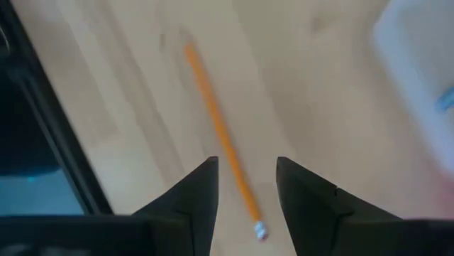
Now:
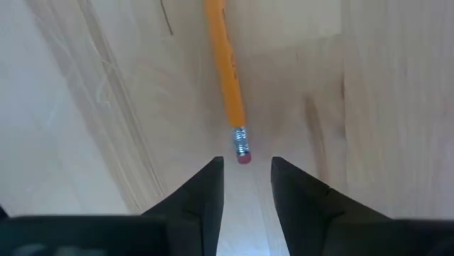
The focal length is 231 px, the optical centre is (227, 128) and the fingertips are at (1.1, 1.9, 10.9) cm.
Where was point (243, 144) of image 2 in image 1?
[263, 231]
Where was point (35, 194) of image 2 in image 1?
out of view
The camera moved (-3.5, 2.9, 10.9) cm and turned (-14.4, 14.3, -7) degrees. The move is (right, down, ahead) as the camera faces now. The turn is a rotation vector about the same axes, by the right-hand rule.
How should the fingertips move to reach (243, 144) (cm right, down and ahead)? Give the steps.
Same point in image 1: (263, 231)
Lens distortion: small
With the camera's turn undone = (263, 231) rotated by (14.4, -14.3, 7) degrees = (196, 167)
Disparity in x = 196 - 243 = -47 px
Pixels from centre = 196 - 227 = -31 px
Depth = (focal length × move right - pixels from centre × move ahead) / disparity = (231 × (-3.5) - (-31) × 10.9) / (-47) = (-808.5 - (-337.9)) / (-47) = -470.6 / (-47) = 10.0 cm
Right of the camera = (x - centre x) × depth / focal length = (243 - 227) × 10.0 / 231 = 0.7 cm
Down from the camera = (y - centre y) × depth / focal length = (144 - 128) × 10.0 / 231 = 0.7 cm
From the fingertips = (right, down, depth) - fingertips = (0.7, 0.7, 10.0) - (1.1, 1.9, 10.9) = (-0.4, -1.2, -0.9) cm
Between the fingers? maybe
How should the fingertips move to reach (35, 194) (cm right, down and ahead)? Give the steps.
Same point in image 1: out of view, so can't triangulate
Depth by eye ≈ 11.9 cm
Right of the camera = (x - centre x) × depth / focal length = (35 - 227) × 11.9 / 231 = -9.9 cm
Down from the camera = (y - centre y) × depth / focal length = (194 - 128) × 11.9 / 231 = 3.4 cm
From the fingertips = (right, down, depth) - fingertips = (-9.9, 3.4, 11.9) - (1.1, 1.9, 10.9) = (-11.0, 1.5, 1.0) cm
Between the fingers? no
